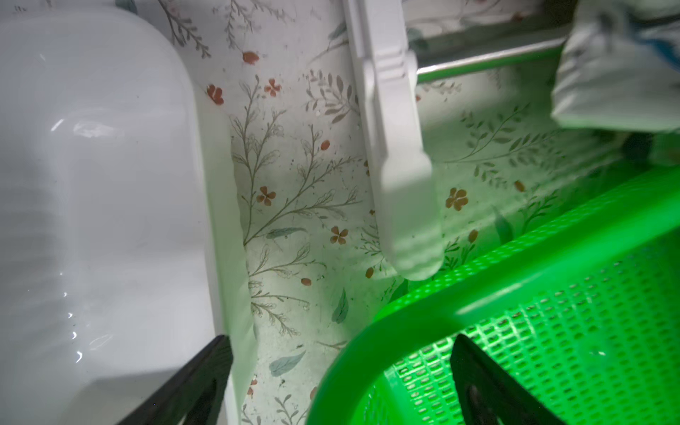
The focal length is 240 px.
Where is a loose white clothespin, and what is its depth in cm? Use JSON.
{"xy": [397, 158], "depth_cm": 13.6}
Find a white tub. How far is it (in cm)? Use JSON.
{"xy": [91, 184], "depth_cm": 17.6}
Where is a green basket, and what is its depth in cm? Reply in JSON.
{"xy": [533, 312], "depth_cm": 17.6}
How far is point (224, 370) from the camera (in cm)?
9.0
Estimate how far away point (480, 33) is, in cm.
17.1
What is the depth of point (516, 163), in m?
0.177
